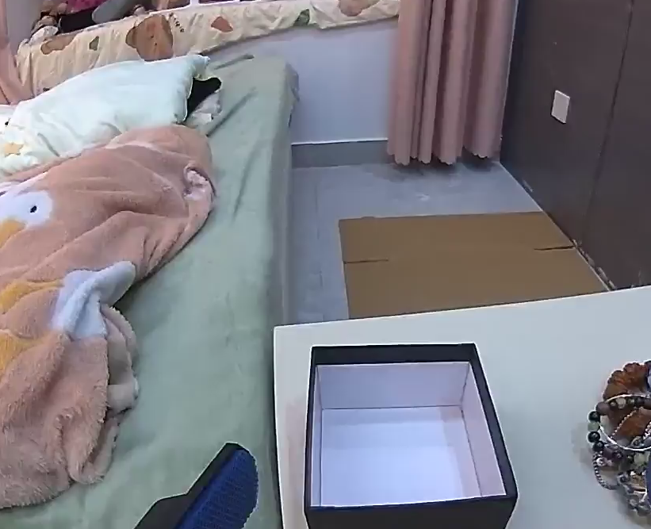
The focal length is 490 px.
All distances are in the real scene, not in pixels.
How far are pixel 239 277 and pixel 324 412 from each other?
21.0 centimetres

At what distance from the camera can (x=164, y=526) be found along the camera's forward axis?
7.8 cm

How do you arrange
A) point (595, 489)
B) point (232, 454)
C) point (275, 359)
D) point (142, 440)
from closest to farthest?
point (232, 454) → point (595, 489) → point (142, 440) → point (275, 359)

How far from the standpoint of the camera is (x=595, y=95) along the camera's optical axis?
1.154 metres

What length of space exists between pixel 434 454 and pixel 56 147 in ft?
2.635

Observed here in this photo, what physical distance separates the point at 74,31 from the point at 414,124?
1589mm

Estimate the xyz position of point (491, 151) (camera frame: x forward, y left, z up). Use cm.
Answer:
(177.6, -62.1, 44.9)

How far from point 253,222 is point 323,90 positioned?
129.6 centimetres

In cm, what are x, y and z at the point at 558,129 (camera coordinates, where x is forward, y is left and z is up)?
(137.8, -71.2, 44.5)

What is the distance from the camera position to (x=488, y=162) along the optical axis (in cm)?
190.6

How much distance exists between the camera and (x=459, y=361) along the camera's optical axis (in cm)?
30.2

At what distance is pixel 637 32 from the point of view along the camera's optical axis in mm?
920

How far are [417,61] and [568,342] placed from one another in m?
1.406

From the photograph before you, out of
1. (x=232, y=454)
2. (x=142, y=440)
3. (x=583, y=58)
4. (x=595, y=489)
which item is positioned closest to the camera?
(x=232, y=454)

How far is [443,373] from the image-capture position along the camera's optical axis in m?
0.309

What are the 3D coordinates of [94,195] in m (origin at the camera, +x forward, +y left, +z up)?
(0.512, 0.268, 0.081)

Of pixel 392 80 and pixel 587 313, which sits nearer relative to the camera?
pixel 587 313

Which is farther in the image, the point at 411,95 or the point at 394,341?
the point at 411,95

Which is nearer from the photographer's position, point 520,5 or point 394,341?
point 394,341

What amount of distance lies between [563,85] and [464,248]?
24.32 inches

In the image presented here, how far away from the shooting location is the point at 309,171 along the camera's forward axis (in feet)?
6.191

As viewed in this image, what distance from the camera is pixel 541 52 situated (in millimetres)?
1441

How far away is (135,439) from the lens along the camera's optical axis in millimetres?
328
